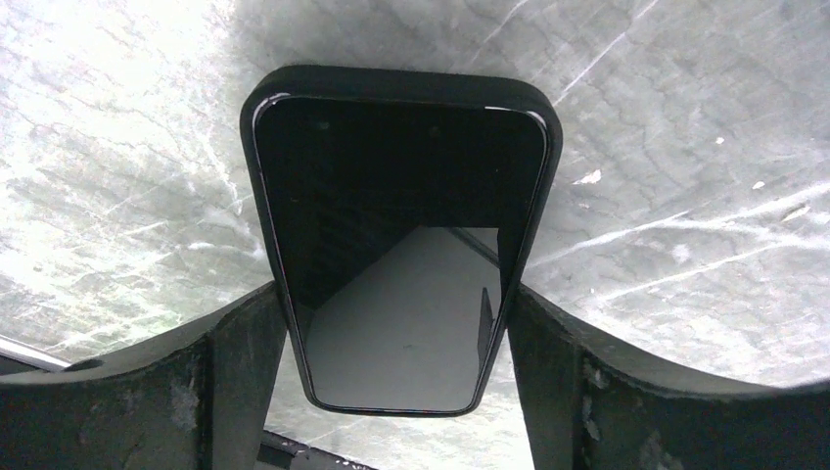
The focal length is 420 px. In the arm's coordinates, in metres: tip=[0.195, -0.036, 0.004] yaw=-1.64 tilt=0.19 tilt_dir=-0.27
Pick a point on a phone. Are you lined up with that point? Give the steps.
Phone: pixel (400, 196)
Going straight down, the gripper lands at: (396, 287)
Offset right in the image ≈ 0.003 m
Offset up in the image ≈ 0.048 m
Image right, in the arm's axes = (cos(yaw), sin(yaw)) = (cos(-1.64), sin(-1.64)) = (-0.069, -0.998)
Image up, in the arm's axes = (-sin(yaw), cos(yaw)) = (0.998, -0.069)
Move = offset right × image right + offset up × image up = 0.003 × (-0.069, -0.998) + 0.048 × (0.998, -0.069) = (0.048, -0.006) m
Target = tip + move = (0.195, -0.036) + (0.048, -0.006) = (0.243, -0.042) m
Distance to move = √(0.048² + (-0.006)²) = 0.048 m
Lined up (within 0.02 m)? 0.048 ≥ 0.02, so no
